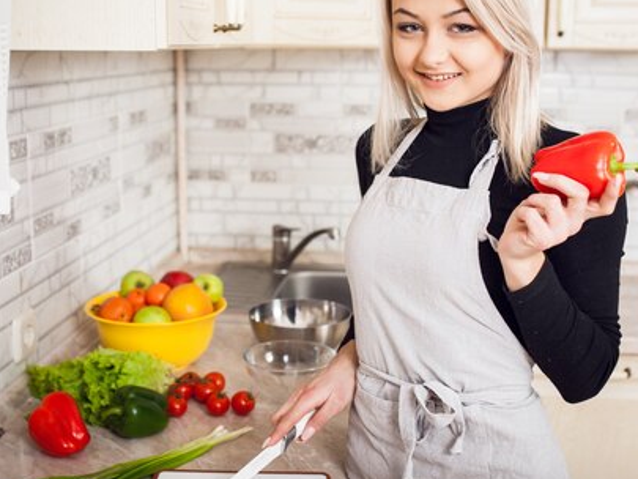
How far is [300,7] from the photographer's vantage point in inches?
95.3

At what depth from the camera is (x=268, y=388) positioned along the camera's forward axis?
6.44ft

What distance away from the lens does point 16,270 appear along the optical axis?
181 centimetres

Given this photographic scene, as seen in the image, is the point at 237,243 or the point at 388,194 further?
the point at 237,243

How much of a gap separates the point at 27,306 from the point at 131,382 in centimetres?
29

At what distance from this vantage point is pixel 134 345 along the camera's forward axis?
1.98 m

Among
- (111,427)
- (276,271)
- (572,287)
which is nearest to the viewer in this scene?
(572,287)

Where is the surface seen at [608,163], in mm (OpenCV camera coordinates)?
(366, -97, 1191)

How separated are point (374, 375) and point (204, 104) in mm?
1623

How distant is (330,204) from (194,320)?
1107 mm

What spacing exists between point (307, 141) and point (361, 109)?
0.20 m

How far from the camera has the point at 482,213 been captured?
1.50 metres

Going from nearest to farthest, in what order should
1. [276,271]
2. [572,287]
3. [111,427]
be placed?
[572,287] < [111,427] < [276,271]

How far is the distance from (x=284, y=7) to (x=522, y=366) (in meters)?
1.27

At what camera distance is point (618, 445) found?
7.82 ft

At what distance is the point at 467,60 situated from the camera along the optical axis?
4.86 ft

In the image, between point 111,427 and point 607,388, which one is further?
point 607,388

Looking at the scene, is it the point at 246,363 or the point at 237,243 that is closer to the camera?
the point at 246,363

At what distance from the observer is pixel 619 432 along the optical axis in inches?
93.6

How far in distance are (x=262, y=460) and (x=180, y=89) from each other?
1.82 meters

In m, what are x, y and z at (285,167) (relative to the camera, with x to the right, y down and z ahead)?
(-0.11, -0.23, 3.01)

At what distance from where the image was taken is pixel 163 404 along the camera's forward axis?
174 centimetres

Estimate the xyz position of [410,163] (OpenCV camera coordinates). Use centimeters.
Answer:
(16, -14, 166)
